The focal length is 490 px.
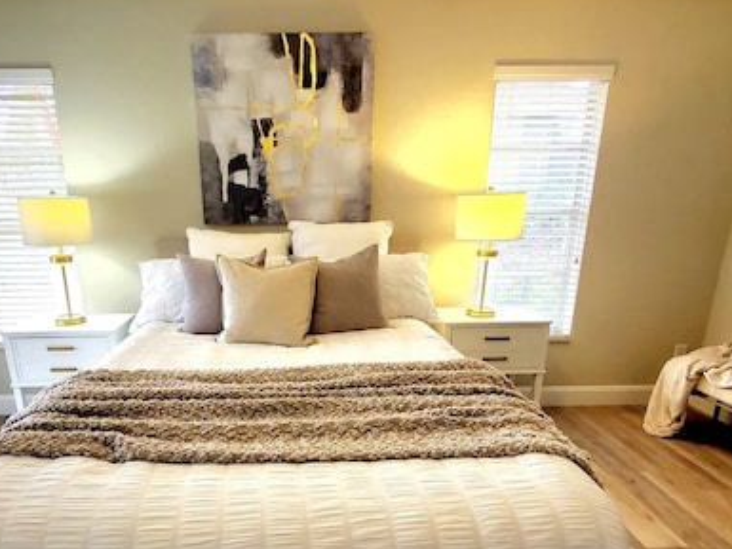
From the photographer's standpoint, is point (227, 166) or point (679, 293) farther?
point (679, 293)

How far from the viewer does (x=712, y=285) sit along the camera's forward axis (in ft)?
11.2

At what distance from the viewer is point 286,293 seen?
6.95 ft

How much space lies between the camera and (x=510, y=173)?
10.4 ft

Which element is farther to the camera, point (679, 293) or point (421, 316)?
point (679, 293)

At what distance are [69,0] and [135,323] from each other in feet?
5.73

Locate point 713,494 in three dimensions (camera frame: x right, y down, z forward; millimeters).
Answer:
(1581, 1040, 2370)

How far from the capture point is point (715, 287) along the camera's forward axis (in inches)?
135

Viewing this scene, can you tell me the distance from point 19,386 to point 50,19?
6.46 feet

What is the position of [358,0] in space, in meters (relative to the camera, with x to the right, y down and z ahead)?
(-0.08, -1.41, 2.89)

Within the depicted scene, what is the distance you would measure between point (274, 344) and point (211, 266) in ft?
1.75

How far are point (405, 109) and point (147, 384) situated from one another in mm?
2174

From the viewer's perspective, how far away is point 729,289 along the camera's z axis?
3346 millimetres

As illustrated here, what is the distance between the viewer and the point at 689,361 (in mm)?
2909

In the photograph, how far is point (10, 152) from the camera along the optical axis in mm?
2726

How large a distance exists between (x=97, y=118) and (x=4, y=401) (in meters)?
1.86

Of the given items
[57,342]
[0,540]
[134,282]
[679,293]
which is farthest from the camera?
[679,293]

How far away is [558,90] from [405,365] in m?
2.16

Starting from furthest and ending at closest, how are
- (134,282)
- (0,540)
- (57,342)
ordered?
(134,282) > (57,342) > (0,540)

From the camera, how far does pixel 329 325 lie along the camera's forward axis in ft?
7.42

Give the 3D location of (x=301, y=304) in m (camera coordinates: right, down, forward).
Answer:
(-0.29, 0.15, 2.13)

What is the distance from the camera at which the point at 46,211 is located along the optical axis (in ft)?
7.87

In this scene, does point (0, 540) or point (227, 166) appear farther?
point (227, 166)
